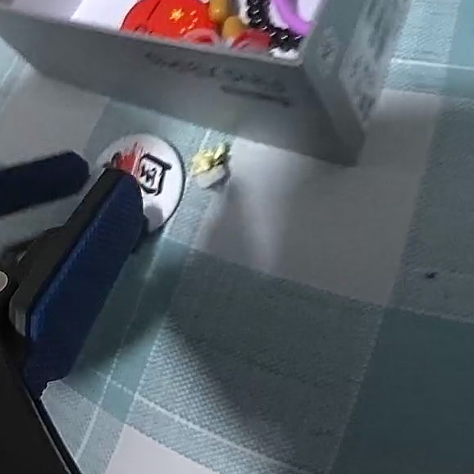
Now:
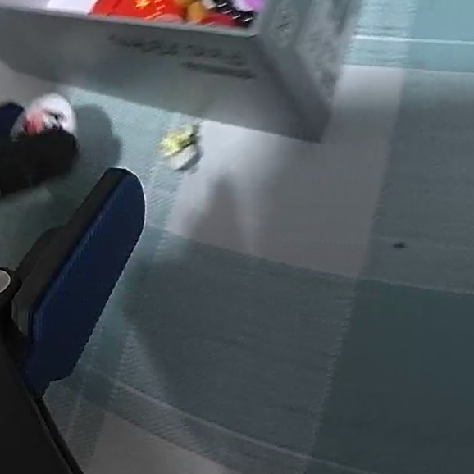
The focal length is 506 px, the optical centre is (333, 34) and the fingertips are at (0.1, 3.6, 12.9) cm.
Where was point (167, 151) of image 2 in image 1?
[197, 169]
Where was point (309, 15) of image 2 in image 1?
[351, 42]
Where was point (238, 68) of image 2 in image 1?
[278, 95]
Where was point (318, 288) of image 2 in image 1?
[346, 314]
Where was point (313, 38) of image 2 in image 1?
[354, 64]
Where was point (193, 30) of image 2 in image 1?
[234, 56]
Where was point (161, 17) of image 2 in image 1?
[196, 32]
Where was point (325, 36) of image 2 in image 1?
[365, 61]
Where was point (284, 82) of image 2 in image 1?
[324, 109]
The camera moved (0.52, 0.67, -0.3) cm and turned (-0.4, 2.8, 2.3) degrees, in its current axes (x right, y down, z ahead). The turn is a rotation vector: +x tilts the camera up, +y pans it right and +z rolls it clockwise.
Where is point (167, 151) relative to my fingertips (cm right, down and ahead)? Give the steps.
Match in image 1: (197, 169)
Lens distortion: large, but it has little effect on this depth
Corrected for the turn = (197, 169) rotated by (0.4, -2.8, -2.3) degrees = (176, 173)
Shift in y = 173 - 151 = 22 px
Pixels from centre = 173 - 34 = 139 px
Depth = (focal length * move down - pixels from centre * move ahead) / shift = (506 * 0.67 - 139 * (-0.3)) / 22 = (339.02 - (-41.7)) / 22 = 380.72 / 22 = 17.3 cm
Right of the camera ≈ -6.0 cm
Down from the camera ≈ 4.3 cm
From the fingertips = (right, down, depth) - fingertips = (-6.0, 4.3, 17.3) - (0.1, 3.6, 12.9) = (-6.1, 0.7, 4.4) cm
Would the fingertips close on that exact spot? no
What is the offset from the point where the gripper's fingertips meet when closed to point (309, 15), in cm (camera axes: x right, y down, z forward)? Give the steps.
Match in image 1: (351, 42)
Lens distortion: small
Corrected for the turn = (351, 42) rotated by (0.4, -2.8, -2.3) degrees = (327, 38)
Shift in y = 38 - 15 = 23 px
Pixels from centre = 38 - 34 = 4 px
Depth = (focal length * move down - pixels from centre * move ahead) / shift = (506 * 0.67 - 4 * (-0.3)) / 23 = (339.02 - (-1.2)) / 23 = 340.22 / 23 = 14.8 cm
Right of the camera = (x - centre x) * depth / focal length = (309 - 333) * 14.8 / 506 = -0.7 cm
Down from the camera = (y - centre y) * depth / focal length = (15 - 34) * 14.8 / 506 = -0.6 cm
From the fingertips = (right, down, depth) - fingertips = (-0.7, -0.6, 14.8) - (0.1, 3.6, 12.9) = (-0.8, -4.2, 1.9) cm
Would the fingertips close on that exact spot? no
